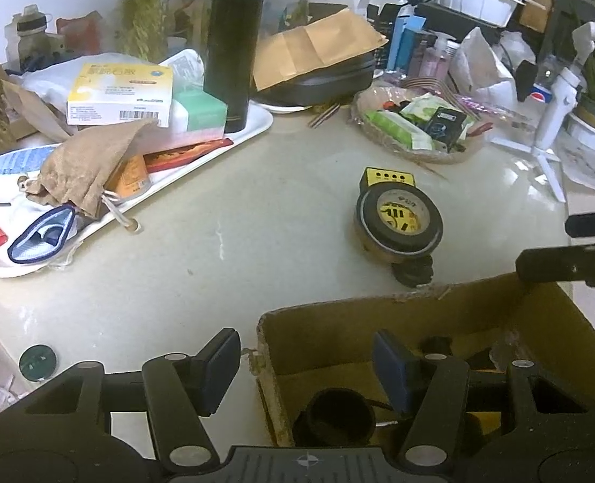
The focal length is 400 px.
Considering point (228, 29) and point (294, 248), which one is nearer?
point (294, 248)

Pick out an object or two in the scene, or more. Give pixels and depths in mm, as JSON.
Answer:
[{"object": "white tray", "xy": [256, 125], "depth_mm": 541}, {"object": "small black knob", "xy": [411, 273], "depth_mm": 355}, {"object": "white tripod", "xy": [551, 119], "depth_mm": 571}, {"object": "black round cup", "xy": [335, 422], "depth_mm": 208}, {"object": "brown cardboard box", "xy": [417, 318], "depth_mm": 266}, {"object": "black flask", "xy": [233, 45], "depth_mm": 451}]

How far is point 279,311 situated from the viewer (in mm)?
217

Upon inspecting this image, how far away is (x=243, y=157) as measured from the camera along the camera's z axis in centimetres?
48.7

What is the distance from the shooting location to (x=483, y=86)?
72.6 cm

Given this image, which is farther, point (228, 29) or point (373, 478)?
point (228, 29)

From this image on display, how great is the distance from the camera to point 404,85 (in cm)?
72.5

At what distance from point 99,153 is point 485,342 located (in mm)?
375

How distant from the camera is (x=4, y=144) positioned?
0.374 meters

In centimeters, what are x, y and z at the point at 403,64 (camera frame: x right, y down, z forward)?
(23.4, -39.6, 80.6)

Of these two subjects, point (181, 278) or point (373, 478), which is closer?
point (373, 478)

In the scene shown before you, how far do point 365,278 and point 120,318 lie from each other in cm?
21.5

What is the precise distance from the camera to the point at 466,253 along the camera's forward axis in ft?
1.350

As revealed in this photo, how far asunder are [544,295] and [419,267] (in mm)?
120

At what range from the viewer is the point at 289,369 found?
0.261 m

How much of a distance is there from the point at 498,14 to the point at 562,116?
43.1 cm

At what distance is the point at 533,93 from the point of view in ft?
3.639

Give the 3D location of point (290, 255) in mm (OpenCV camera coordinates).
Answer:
(-7, 13, 369)
